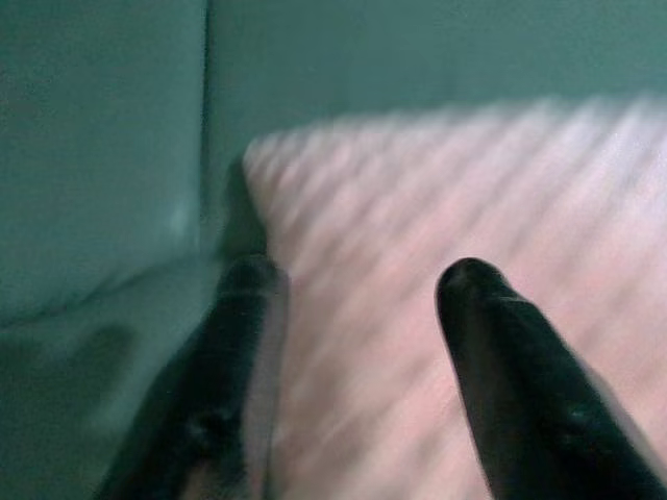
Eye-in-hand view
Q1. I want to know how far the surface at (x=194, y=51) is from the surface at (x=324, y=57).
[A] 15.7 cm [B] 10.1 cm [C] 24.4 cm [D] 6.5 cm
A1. [B] 10.1 cm

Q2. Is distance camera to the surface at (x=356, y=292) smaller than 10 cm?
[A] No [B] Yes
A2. [A] No

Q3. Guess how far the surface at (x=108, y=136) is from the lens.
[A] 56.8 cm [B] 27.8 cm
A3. [B] 27.8 cm

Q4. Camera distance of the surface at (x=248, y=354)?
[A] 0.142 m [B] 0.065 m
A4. [B] 0.065 m

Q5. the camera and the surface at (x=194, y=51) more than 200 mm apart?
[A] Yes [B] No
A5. [A] Yes

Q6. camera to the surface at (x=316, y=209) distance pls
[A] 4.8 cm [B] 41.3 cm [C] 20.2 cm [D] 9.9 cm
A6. [C] 20.2 cm

